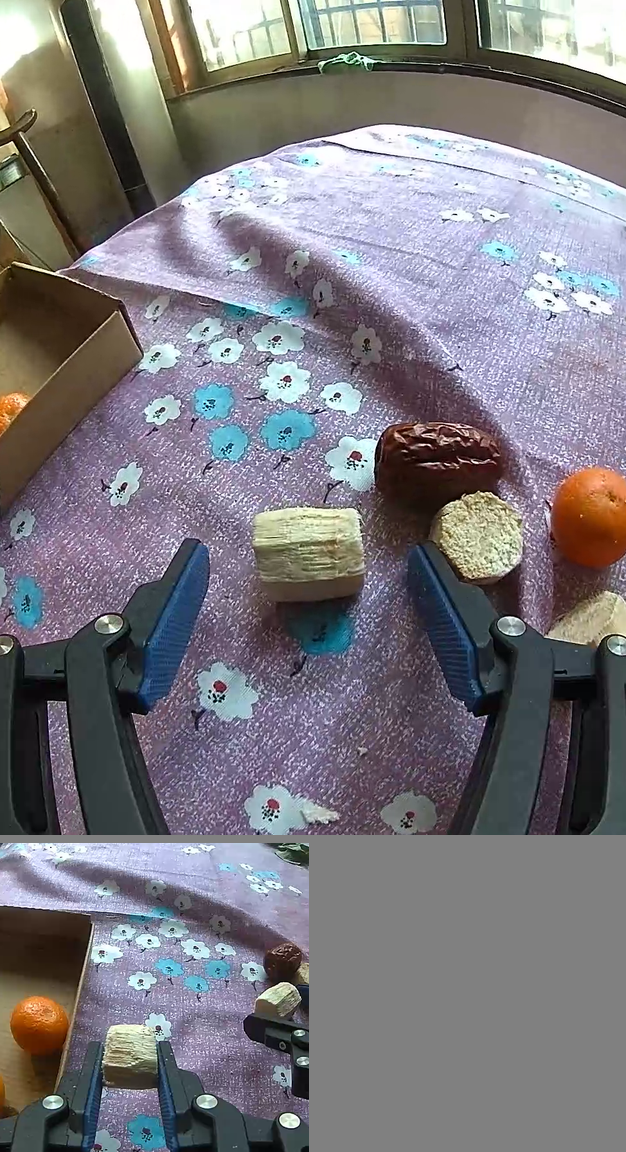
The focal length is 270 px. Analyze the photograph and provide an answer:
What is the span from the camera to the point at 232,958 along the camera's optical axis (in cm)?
23.6

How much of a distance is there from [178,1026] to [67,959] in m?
0.10

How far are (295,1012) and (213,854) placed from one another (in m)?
0.27

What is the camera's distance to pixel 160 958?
227 mm

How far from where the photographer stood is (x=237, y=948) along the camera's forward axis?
246mm

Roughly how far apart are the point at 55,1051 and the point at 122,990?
0.07 metres

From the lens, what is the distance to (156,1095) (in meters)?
0.16

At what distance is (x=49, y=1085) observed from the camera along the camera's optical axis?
15.3 cm

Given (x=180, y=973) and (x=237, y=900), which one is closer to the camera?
(x=180, y=973)

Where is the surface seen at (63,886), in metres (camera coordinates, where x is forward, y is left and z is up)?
(0.268, 0.099, 0.120)

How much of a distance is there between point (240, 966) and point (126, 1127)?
0.16 m

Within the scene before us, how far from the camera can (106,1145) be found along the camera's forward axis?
139 mm

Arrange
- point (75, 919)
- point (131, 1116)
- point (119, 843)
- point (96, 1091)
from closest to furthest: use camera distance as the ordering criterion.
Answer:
point (96, 1091) < point (131, 1116) < point (75, 919) < point (119, 843)

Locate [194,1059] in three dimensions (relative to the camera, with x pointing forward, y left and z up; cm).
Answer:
(17.7, -2.7, -4.1)

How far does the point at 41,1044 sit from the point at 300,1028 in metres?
0.15

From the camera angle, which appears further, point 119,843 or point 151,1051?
point 119,843

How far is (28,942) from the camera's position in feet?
0.67

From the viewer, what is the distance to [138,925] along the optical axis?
0.805ft

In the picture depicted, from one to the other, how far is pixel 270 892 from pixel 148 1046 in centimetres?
30.1

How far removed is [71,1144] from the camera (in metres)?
0.06

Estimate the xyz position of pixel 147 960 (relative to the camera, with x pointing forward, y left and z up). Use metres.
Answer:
(0.224, 0.006, 0.031)

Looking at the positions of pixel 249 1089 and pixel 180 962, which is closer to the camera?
pixel 249 1089

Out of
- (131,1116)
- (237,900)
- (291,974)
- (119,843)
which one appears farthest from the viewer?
(119,843)
